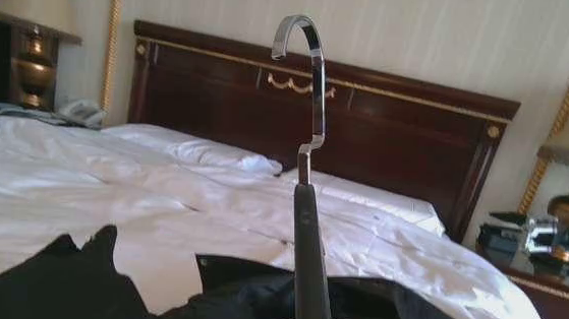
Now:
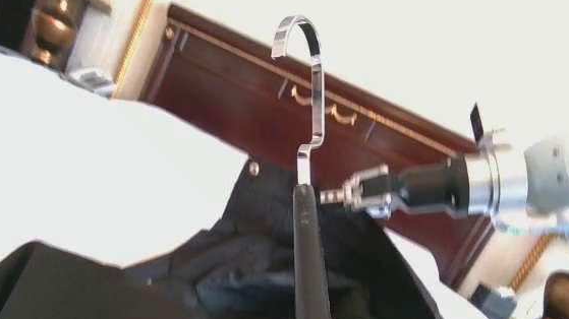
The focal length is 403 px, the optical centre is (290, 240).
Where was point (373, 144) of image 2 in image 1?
[357, 113]
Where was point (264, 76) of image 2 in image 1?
[240, 71]
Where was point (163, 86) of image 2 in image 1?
[147, 101]
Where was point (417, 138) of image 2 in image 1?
[398, 97]
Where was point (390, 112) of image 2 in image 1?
[366, 77]
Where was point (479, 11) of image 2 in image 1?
out of view
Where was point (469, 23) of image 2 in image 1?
out of view
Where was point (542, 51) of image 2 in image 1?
out of view
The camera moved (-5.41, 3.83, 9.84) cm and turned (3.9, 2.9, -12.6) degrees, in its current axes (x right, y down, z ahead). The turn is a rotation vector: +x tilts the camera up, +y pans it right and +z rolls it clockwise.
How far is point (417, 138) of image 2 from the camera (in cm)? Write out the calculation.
Match in image 1: (398, 97)
Lens distortion: small
Corrected for the turn = (398, 97) rotated by (-3.9, -2.9, 12.6) degrees = (399, 152)
Parallax in x = 399 - 417 = -18 px
Pixels from centre = 399 - 290 = 109 px
Depth = (focal length * move right - pixels from centre * move ahead) / parallax = (403 * (-5.41) - 109 * 9.84) / (-18) = (-2180.23 - 1072.56) / (-18) = -3252.79 / (-18) = 180.7 cm
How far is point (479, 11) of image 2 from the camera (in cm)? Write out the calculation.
Match in image 1: out of view, so can't triangulate
Depth by eye ~ 177.1 cm
